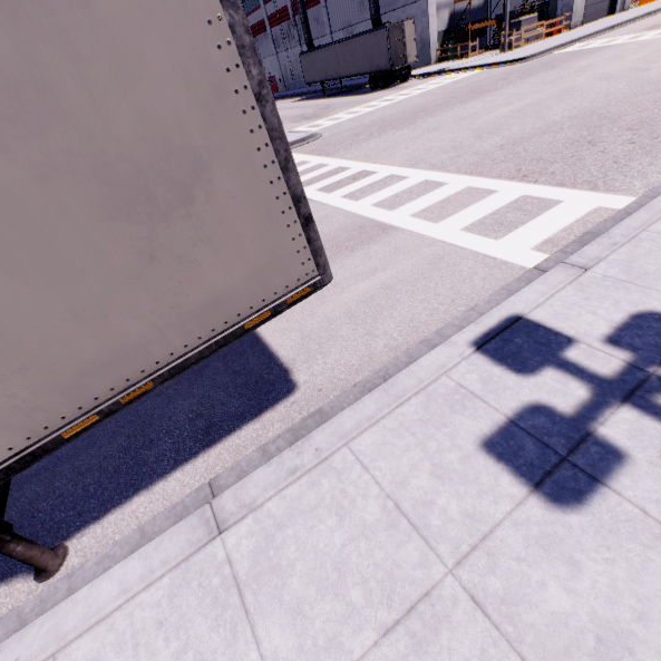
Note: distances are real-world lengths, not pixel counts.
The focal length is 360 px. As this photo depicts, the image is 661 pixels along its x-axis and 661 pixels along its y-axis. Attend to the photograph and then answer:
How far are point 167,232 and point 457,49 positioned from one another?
128 feet

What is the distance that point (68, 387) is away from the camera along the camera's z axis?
8.37 ft

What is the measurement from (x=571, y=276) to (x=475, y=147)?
785 centimetres

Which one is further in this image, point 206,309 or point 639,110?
point 639,110

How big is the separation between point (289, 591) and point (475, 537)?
1.34 metres

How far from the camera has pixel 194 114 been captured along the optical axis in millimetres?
2224

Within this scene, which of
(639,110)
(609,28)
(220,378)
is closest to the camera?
(220,378)

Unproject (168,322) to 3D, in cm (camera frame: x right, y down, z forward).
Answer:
(-123, -6, 272)

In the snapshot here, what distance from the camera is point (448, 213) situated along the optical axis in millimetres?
7313

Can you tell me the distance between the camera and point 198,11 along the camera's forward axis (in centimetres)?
202

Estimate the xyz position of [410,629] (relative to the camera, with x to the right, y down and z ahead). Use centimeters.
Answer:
(49, 181, 222)

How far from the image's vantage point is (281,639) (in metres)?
2.33

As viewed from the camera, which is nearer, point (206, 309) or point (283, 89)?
point (206, 309)

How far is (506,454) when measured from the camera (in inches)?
114

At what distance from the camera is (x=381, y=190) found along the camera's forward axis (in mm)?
9398

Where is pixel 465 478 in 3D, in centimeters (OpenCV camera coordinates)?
(106, 116, 283)

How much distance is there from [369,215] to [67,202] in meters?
6.85

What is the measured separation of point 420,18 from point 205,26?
40232mm

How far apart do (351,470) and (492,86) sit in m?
22.0

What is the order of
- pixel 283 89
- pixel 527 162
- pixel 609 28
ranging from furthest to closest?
pixel 283 89 > pixel 609 28 > pixel 527 162

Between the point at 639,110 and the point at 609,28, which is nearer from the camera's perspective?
the point at 639,110

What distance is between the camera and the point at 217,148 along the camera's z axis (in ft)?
7.80

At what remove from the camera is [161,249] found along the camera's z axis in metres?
2.47
